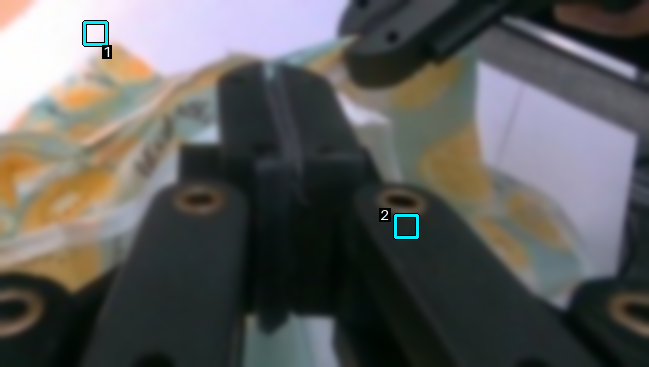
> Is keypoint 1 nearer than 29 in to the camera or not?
Yes
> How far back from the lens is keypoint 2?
Keypoint 2 appears at a camera distance of 3.1 in.
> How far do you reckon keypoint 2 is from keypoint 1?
Straight-line distance, keypoint 2 to keypoint 1: 16.9 in.
